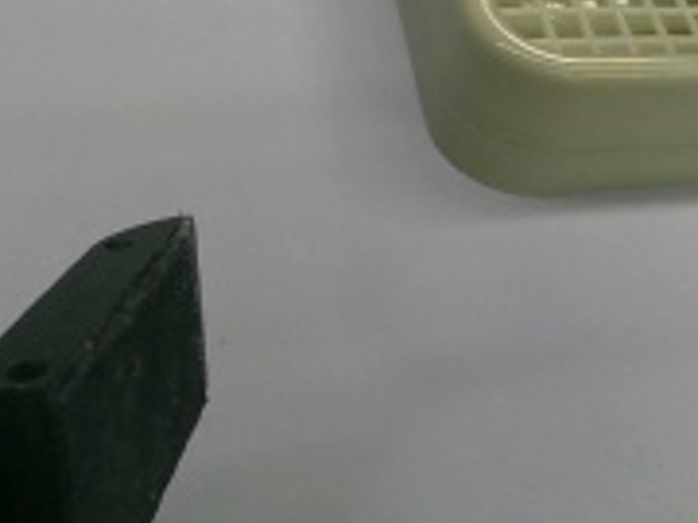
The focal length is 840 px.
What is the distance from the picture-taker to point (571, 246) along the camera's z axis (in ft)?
0.546

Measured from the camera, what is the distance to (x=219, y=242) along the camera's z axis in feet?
0.527

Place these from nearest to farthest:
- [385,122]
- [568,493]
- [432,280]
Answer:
1. [568,493]
2. [432,280]
3. [385,122]

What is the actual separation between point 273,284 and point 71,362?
3.40 inches

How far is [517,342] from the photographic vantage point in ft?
0.504

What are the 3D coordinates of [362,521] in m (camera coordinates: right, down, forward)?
(0.002, 0.041, 0.135)

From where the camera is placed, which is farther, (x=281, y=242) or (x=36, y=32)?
(x=36, y=32)

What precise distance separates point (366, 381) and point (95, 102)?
0.083 meters

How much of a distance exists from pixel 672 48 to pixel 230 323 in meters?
0.109

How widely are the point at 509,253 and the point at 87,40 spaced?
0.338 ft

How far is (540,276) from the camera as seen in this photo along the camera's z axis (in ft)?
0.532

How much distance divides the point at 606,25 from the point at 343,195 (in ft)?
0.232

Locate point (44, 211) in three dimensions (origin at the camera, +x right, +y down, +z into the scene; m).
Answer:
(-0.057, -0.010, 0.161)

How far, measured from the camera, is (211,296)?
0.507ft

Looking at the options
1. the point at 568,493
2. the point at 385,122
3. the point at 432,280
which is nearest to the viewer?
the point at 568,493

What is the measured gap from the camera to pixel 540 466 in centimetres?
14.1

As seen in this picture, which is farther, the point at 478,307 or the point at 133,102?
the point at 133,102

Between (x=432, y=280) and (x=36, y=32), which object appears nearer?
(x=432, y=280)

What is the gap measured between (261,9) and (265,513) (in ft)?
0.381

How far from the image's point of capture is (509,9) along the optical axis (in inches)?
6.82

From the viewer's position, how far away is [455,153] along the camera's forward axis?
17.0 cm

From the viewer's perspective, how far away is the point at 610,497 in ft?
0.458

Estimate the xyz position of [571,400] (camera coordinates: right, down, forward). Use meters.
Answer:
(0.040, 0.025, 0.148)
